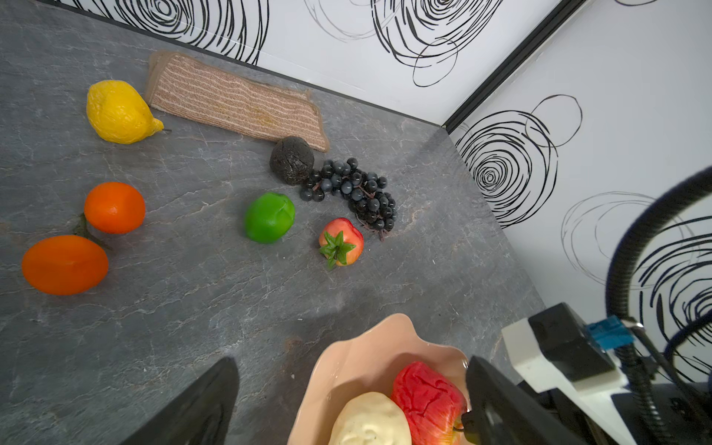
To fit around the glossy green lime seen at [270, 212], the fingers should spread 6.0 centimeters.
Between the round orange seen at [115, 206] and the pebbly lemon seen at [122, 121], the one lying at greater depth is the pebbly lemon.
